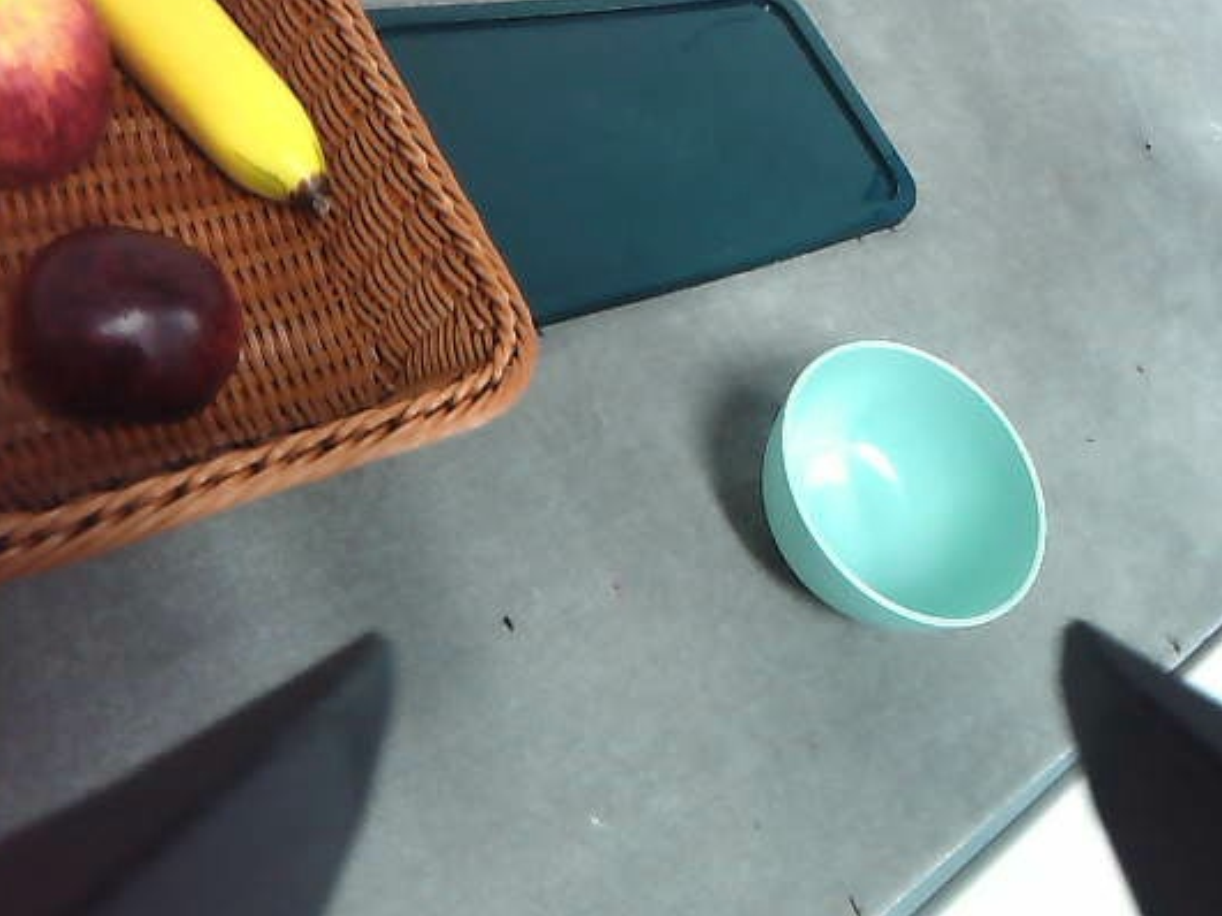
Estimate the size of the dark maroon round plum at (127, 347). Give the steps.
Real size ≈ 5.6 cm
Opposite edges: (127, 229), (127, 424)
Size in pixels = 424 - 229 = 195 px
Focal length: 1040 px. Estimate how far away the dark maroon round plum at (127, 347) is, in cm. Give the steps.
Depth = focal length × real size / size in pixels = 1040 × 5.6 / 195 = 29.9 cm
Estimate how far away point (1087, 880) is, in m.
0.42
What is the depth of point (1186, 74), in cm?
78.1
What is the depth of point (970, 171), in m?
0.61
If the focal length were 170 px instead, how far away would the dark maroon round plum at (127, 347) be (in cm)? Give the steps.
Depth = focal length × real size / size in pixels = 170 × 5.6 / 195 = 4.9 cm
